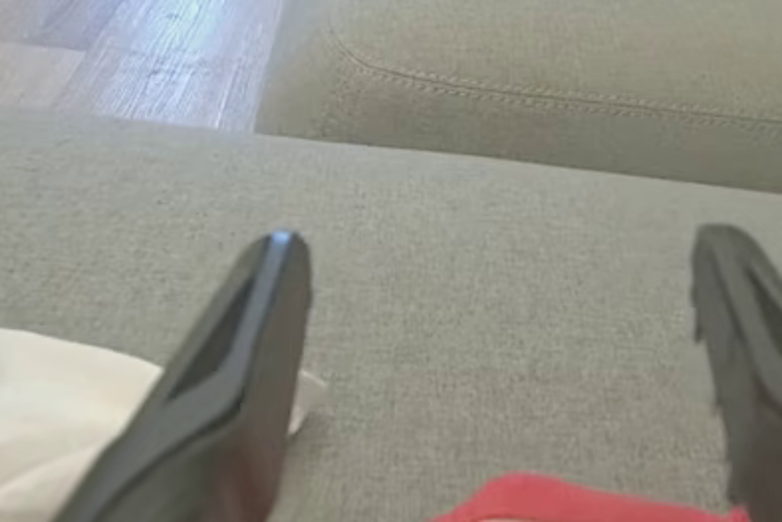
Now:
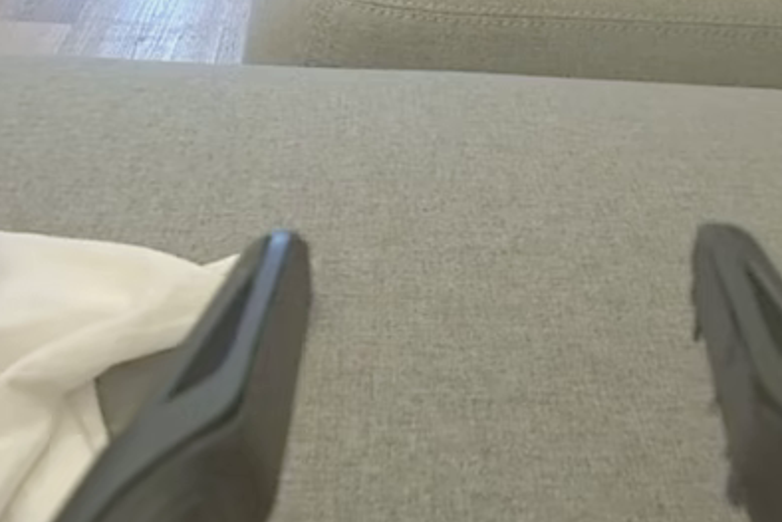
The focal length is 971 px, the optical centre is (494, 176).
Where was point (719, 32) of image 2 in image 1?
[745, 127]
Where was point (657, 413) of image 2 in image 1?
out of view
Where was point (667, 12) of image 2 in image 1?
[694, 103]
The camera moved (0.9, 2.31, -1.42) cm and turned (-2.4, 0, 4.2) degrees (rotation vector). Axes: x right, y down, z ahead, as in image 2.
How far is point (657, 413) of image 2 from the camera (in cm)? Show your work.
Same point in image 1: out of view, so can't triangulate
Depth by eye ≈ 25.1 cm
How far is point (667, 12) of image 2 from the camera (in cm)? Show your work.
Same point in image 1: (694, 103)
Lens distortion: small
Corrected for the turn = (694, 103) rotated by (2.4, 0, -4.2) degrees = (687, 47)
Disparity in y = 47 − 12 = 35 px
Pixels from centre = 47 − 176 = -129 px
Depth = (focal length × move down − pixels from centre × move ahead) / disparity = (971 × 2.31 − (-129) × (-1.42)) / 35 = (2243.01 − 183.18) / 35 = 2059.83 / 35 = 58.9 cm
